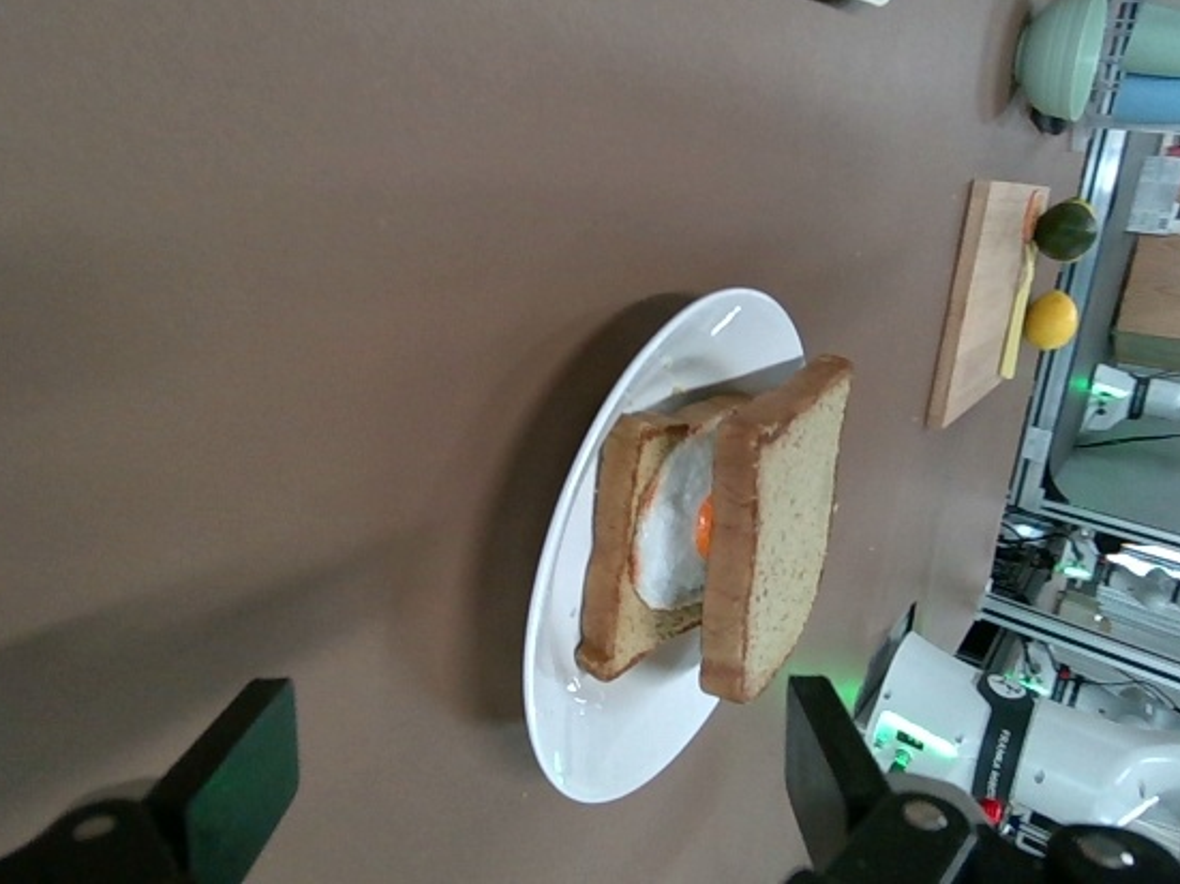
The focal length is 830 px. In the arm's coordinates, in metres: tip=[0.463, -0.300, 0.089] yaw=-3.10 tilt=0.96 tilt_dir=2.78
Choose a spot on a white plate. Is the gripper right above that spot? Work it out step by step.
White plate: pixel (604, 739)
Where the gripper would land: (274, 537)
Gap right in the image: about 0.113 m
Gap up in the image: about -0.156 m
Image right, in the arm's axes = (cos(yaw), sin(yaw)) = (cos(-3.10), sin(-3.10)) = (-0.999, -0.042)
Image up, in the arm's axes = (-sin(yaw), cos(yaw)) = (0.042, -0.999)
Move = gap right * image right + gap up * image up = 0.113 * (-0.999, -0.042) + (-0.156) * (0.042, -0.999) = (-0.119, 0.151) m
Target = tip + move = (0.463, -0.300) + (-0.119, 0.151) = (0.344, -0.149) m
Distance to move = sqrt((-0.119)^2 + 0.151^2) = 0.192 m
Lined up (within 0.02 m)? 0.192 >= 0.02, so no
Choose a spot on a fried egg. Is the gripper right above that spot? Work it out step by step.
Fried egg: pixel (671, 540)
Where the gripper would land: (274, 537)
Gap right in the image: about 0.151 m
Gap up in the image: about -0.074 m
Image right, in the arm's axes = (cos(yaw), sin(yaw)) = (cos(-3.10), sin(-3.10)) = (-0.999, -0.042)
Image up, in the arm's axes = (-sin(yaw), cos(yaw)) = (0.042, -0.999)
Move = gap right * image right + gap up * image up = 0.151 * (-0.999, -0.042) + (-0.074) * (0.042, -0.999) = (-0.154, 0.068) m
Target = tip + move = (0.463, -0.300) + (-0.154, 0.068) = (0.309, -0.232) m
Distance to move = sqrt((-0.154)^2 + 0.068^2) = 0.168 m
Lined up (within 0.02 m)? 0.168 >= 0.02, so no
